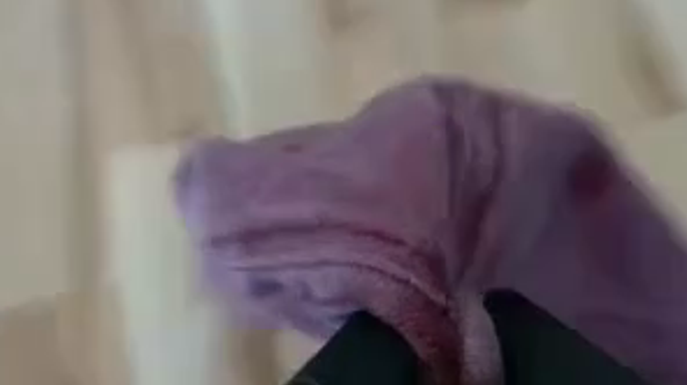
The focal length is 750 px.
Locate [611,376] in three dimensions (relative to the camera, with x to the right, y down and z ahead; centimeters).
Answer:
(2.7, 1.9, 7.4)

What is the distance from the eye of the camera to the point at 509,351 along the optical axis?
86mm

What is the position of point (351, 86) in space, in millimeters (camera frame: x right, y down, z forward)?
(4, -40, 289)

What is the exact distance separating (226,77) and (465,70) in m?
0.093

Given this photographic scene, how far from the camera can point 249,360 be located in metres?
0.236

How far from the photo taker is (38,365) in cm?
23.1

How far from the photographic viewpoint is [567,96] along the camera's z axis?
296 millimetres

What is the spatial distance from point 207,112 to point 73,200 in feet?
0.183

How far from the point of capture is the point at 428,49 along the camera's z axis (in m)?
0.301

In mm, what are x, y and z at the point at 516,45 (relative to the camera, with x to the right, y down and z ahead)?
(72, -61, 307)

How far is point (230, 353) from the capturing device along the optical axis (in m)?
0.237

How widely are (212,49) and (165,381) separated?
127 mm

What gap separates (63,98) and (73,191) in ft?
0.127

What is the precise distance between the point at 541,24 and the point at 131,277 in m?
0.193

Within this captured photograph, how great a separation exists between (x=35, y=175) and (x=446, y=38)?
6.41 inches

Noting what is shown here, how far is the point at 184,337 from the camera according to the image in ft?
0.782

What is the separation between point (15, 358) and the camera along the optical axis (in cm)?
23.2

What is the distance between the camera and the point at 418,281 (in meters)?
0.102
